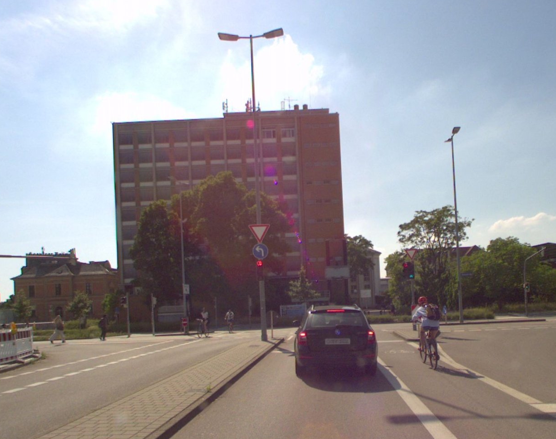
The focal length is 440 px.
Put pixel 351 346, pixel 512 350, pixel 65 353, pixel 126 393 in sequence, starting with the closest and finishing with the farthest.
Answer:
pixel 126 393 < pixel 351 346 < pixel 512 350 < pixel 65 353

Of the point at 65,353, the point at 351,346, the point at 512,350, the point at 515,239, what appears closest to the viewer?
the point at 351,346

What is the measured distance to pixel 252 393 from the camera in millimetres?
7173

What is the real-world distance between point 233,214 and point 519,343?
1825 inches

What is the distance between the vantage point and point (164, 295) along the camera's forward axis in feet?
191

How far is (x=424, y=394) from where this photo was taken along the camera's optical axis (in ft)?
21.4

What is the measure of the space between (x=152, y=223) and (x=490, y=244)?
1571 inches

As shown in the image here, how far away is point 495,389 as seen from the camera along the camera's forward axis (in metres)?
6.73

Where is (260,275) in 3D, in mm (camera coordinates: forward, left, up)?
(56558, 2042, -7263)

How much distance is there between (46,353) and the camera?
20172mm

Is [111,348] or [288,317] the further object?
[288,317]

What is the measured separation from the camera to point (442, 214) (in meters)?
68.6

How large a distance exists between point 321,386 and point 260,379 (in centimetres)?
145

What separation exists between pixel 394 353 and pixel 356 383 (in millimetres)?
4863

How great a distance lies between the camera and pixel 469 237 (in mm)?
74076

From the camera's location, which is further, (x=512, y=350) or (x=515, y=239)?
(x=515, y=239)

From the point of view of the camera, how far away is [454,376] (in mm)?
8100

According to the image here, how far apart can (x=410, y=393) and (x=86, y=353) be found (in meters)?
16.0

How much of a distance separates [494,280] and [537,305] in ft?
21.5

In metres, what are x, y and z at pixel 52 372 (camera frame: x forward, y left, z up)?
(12.19, 6.13, -4.15)

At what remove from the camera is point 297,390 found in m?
7.39

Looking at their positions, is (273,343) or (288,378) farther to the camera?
(273,343)

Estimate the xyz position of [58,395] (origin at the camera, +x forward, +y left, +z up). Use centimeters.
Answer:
(817, 404, -323)
